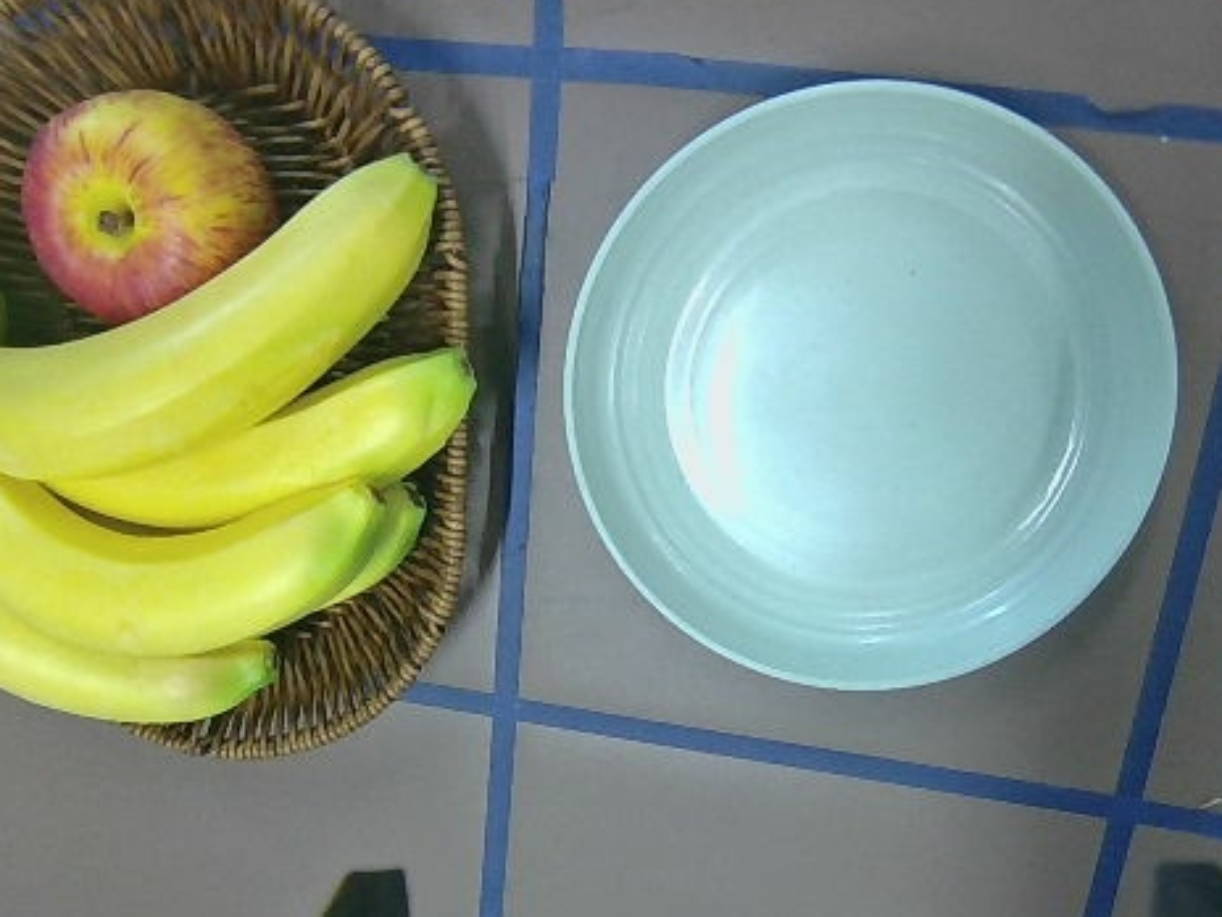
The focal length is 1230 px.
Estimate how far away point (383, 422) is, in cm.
38.5
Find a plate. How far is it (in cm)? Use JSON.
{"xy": [870, 370], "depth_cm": 41.3}
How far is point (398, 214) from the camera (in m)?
0.371
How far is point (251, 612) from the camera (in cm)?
39.5
